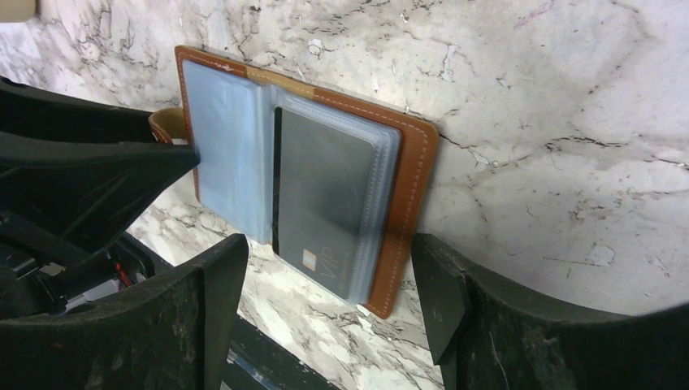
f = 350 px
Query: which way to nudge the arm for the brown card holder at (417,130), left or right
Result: right
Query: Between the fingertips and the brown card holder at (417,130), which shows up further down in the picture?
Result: the fingertips
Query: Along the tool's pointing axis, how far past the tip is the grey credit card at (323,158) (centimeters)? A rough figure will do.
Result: 3cm
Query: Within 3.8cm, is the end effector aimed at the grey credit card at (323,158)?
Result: yes
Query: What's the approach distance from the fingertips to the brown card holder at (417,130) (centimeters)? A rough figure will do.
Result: 2cm
